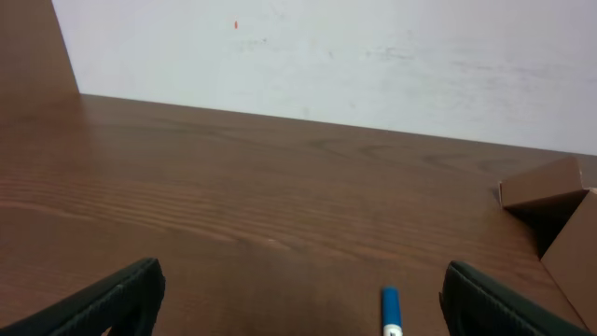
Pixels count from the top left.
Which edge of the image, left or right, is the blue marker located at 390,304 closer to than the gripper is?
Right
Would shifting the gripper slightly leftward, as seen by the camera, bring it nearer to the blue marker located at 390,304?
No
